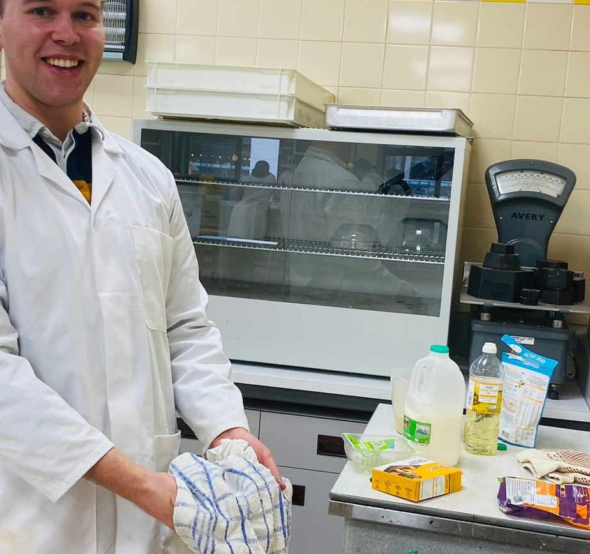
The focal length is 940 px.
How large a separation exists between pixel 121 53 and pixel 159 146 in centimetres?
57

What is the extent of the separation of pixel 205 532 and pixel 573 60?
101 inches

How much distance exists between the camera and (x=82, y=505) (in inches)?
61.9

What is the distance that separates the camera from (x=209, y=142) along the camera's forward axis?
324cm

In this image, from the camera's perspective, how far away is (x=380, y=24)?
11.6 feet

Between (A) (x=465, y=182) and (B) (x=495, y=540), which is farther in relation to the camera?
(A) (x=465, y=182)

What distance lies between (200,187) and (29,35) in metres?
1.67

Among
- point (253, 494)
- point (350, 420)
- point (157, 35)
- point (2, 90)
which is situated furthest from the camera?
point (157, 35)

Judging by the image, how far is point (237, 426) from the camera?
176cm

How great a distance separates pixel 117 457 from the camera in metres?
1.48

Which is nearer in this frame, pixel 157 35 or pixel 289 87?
pixel 289 87

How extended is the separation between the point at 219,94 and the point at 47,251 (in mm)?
1521

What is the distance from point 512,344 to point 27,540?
4.36 ft

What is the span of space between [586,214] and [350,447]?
170 centimetres

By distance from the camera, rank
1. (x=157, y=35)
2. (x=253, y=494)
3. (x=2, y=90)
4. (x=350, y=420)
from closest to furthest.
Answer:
(x=253, y=494) → (x=2, y=90) → (x=350, y=420) → (x=157, y=35)

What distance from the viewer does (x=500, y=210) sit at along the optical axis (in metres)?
3.03

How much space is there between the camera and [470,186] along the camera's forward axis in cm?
347

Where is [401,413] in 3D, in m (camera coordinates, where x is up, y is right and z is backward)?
(-0.34, 0.27, -2.34)

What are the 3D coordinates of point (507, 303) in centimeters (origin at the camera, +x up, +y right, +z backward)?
(-8, 63, -281)

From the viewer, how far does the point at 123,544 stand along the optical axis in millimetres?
1615

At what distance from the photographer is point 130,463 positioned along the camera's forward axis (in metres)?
1.48

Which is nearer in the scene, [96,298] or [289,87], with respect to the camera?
[96,298]

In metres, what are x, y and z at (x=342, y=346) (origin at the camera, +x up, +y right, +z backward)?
(-0.23, 0.16, -3.08)
